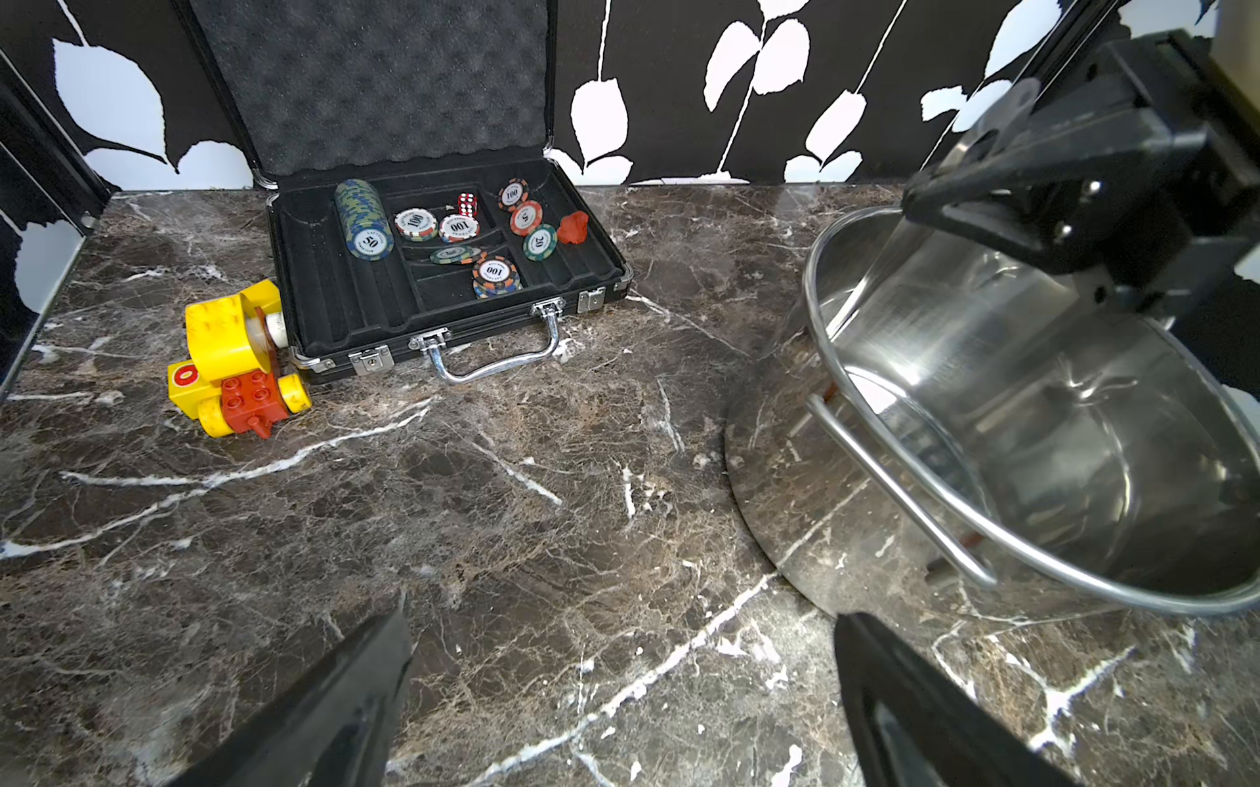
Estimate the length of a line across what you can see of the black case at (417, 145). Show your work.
True span ≈ 29.3 cm
Edges: (269, 188), (553, 106)
Span in the image = √((553 - 269)² + (188 - 106)²) = 296 px
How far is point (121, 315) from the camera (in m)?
0.357
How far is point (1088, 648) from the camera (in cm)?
34.0
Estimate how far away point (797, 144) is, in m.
0.654
